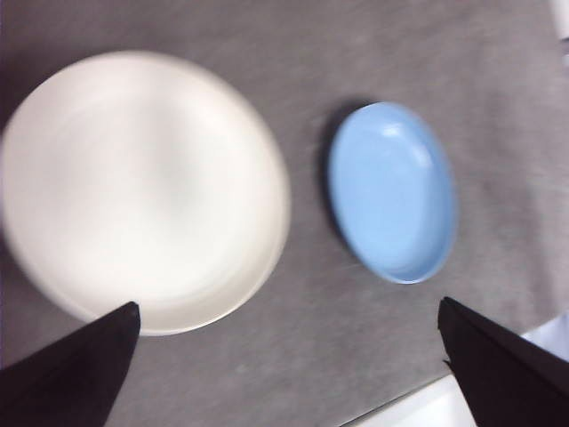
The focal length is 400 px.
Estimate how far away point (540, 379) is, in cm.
7.9
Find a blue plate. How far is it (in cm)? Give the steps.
Location: (393, 190)
Opposite edges: (371, 103), (410, 283)
Apparent size = √((410 − 371)² + (283 − 103)²) = 184 px
Real size ≈ 19.8 cm
Distance = focal length × real size / apparent size = 400 × 19.8 / 184 = 43.0 cm
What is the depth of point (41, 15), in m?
0.285
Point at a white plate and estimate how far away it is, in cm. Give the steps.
Location: (143, 187)
Opposite edges: (145, 52), (145, 334)
Apparent size = 334 − 52 = 282 px
Real size ≈ 20.2 cm
Distance = focal length × real size / apparent size = 400 × 20.2 / 282 = 28.7 cm
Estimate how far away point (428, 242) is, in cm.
48.2
